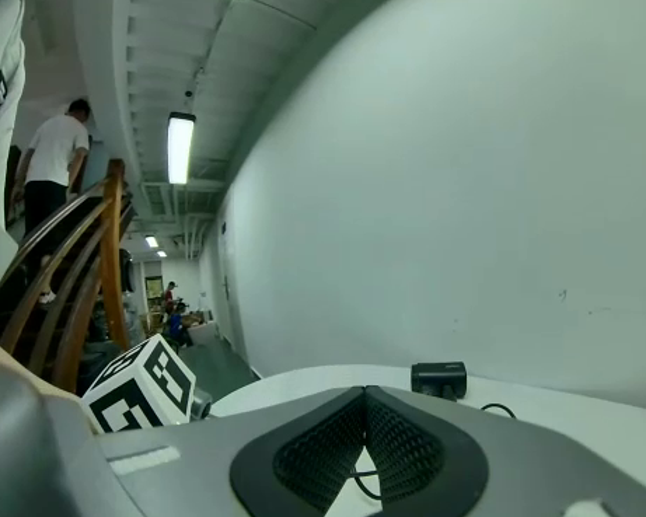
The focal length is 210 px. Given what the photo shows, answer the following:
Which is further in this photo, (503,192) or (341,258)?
(341,258)

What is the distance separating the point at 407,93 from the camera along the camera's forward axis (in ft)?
1.736

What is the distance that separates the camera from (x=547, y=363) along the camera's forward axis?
244mm

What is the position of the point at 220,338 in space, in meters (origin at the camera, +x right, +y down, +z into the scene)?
(-2.129, 1.563, 4.027)

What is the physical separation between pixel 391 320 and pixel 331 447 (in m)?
0.577

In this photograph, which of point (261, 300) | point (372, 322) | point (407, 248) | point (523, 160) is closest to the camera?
point (523, 160)

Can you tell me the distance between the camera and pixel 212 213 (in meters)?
3.995

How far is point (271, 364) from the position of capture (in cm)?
163.3

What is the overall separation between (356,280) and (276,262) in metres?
0.745

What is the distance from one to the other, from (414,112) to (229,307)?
316.3 cm

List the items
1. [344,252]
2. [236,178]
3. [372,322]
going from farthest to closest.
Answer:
1. [236,178]
2. [344,252]
3. [372,322]

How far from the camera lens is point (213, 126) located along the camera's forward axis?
81.62 inches

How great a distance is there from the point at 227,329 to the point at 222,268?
39.96 inches

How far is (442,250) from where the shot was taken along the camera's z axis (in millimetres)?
465

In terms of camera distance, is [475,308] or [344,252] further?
[344,252]

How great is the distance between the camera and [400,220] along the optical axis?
1.873ft

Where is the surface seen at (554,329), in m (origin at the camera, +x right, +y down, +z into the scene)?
(0.440, 0.128, 0.244)

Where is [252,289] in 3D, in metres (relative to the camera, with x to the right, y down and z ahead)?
(-0.618, 0.261, 1.842)

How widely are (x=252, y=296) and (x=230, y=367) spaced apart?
143.5 centimetres

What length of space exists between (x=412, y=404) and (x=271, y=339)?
1.633m

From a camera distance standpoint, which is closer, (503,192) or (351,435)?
(351,435)

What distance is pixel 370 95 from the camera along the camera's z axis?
65.4cm

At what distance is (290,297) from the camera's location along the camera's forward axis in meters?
1.192
